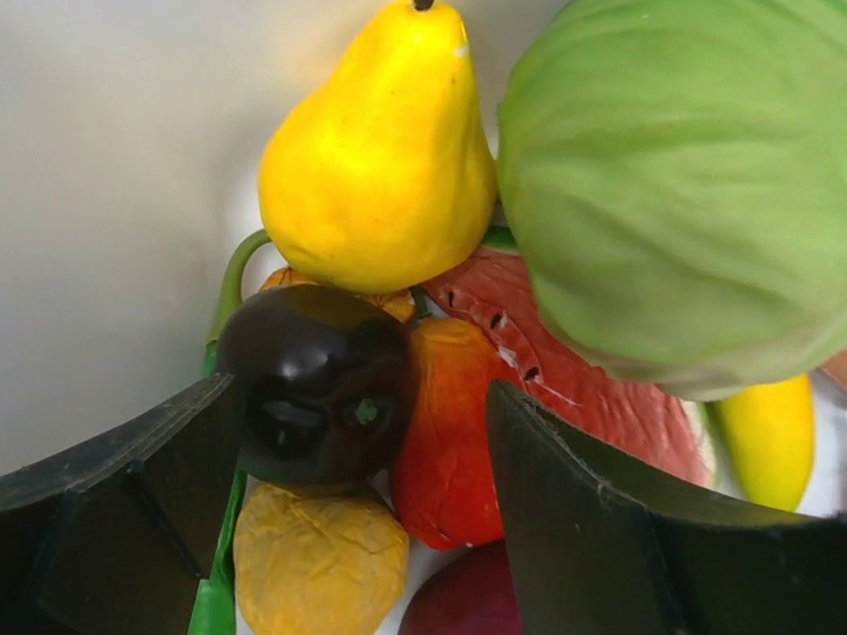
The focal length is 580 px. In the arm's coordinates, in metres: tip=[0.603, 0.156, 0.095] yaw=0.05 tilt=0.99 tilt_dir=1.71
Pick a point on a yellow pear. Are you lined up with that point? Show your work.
Yellow pear: at (380, 159)
Spot straight below the gripper: (367, 387)
Gap right in the image ≈ 0.005 m
Gap up in the image ≈ 0.060 m
Image right, in the arm's axes = (cos(yaw), sin(yaw)) = (cos(0.05), sin(0.05)) = (0.999, 0.050)
Image up, in the arm's axes = (-sin(yaw), cos(yaw)) = (-0.050, 0.999)
Move = gap right × image right + gap up × image up = 0.005 × (0.999, 0.050) + 0.060 × (-0.050, 0.999) = (0.002, 0.060) m
Goal = tip + move = (0.603, 0.156) + (0.002, 0.060) = (0.605, 0.216) m
Length of the move = √(0.002² + 0.060²) = 0.060 m
Lined up (within 0.02 m)? 0.060 ≥ 0.02, so no
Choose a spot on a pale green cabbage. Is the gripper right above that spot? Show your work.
Pale green cabbage: at (711, 171)
Spot straight below the gripper: (367, 387)
Gap right in the image ≈ 0.069 m
Gap up in the image ≈ 0.039 m
Image right, in the arm's axes = (cos(yaw), sin(yaw)) = (cos(0.05), sin(0.05)) = (0.999, 0.050)
Image up, in the arm's axes = (-sin(yaw), cos(yaw)) = (-0.050, 0.999)
Move = gap right × image right + gap up × image up = 0.069 × (0.999, 0.050) + 0.039 × (-0.050, 0.999) = (0.067, 0.042) m
Goal = tip + move = (0.603, 0.156) + (0.067, 0.042) = (0.670, 0.198) m
Length of the move = √(0.067² + 0.042²) = 0.079 m
Lined up (within 0.02 m)? 0.079 ≥ 0.02, so no
